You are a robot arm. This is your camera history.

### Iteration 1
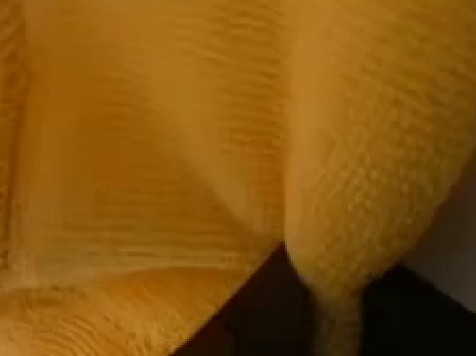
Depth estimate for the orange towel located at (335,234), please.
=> 95 mm
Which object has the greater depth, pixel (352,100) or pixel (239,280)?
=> pixel (239,280)
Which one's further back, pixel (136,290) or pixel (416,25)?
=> pixel (136,290)

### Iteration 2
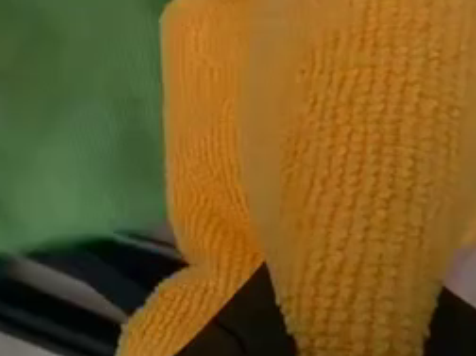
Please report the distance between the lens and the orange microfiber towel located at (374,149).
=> 78 mm
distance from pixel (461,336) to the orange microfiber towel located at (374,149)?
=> 25 mm
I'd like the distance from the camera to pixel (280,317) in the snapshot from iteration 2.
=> 75 mm

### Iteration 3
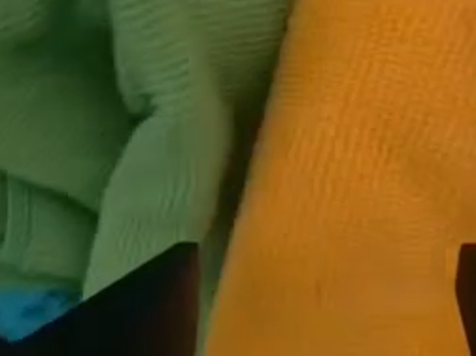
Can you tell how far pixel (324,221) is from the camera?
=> 129 mm
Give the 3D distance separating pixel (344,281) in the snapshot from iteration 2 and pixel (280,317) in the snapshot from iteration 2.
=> 9 mm
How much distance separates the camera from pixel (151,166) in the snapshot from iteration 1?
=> 123 mm
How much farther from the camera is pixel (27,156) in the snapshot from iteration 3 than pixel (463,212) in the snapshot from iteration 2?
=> 60 mm
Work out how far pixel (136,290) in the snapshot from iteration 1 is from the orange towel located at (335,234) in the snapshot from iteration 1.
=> 53 mm
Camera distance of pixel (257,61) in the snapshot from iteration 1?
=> 104 mm
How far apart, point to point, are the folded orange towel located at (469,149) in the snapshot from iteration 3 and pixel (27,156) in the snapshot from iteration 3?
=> 98 mm
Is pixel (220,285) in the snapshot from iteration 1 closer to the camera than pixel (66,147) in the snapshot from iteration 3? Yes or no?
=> yes
